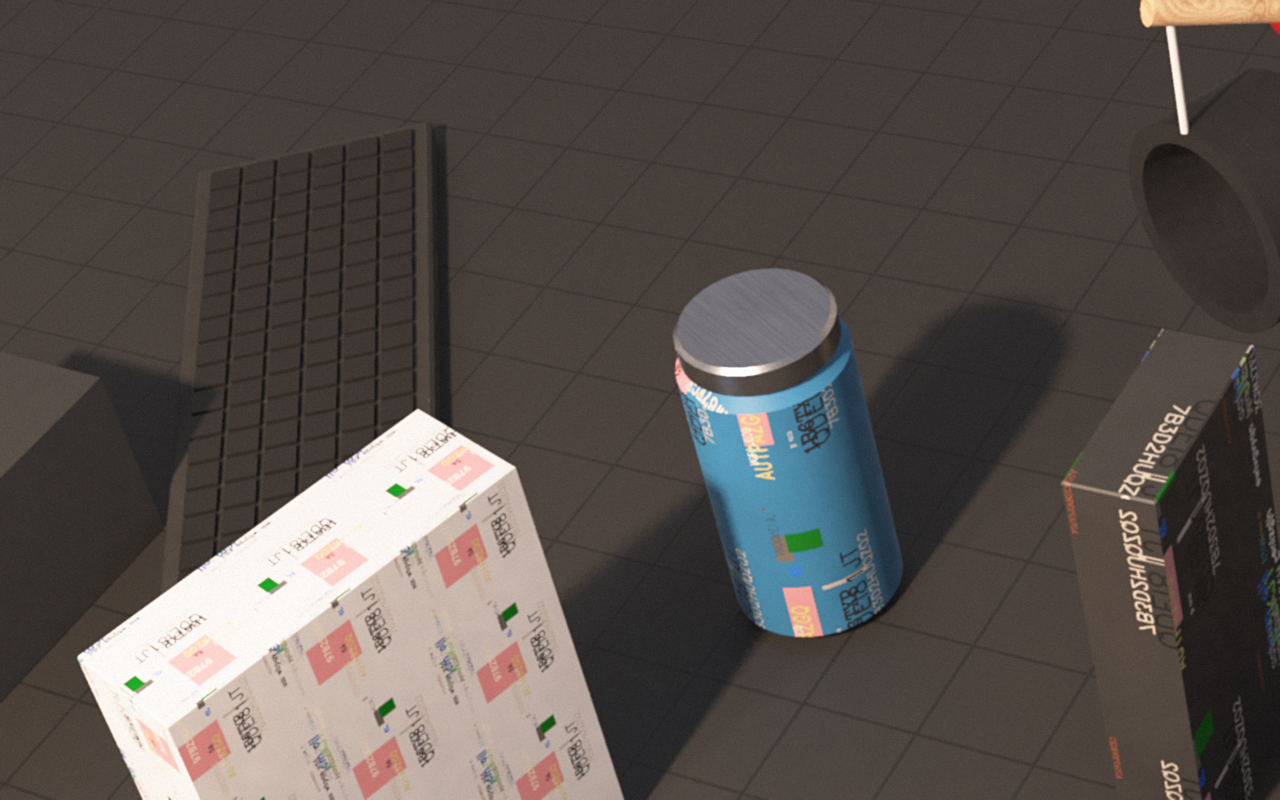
Input: Which is nearer in depth, point (265,438) or the jar near (787,452)?
Output: the jar near (787,452)
Input: Need depth of point (1243,655) from the camera. Measure in feet.
Output: 3.9 feet
Input: Does the camera see point (263,456) from a shorter distance than point (1255,764)? Reply YES or NO.
Output: NO
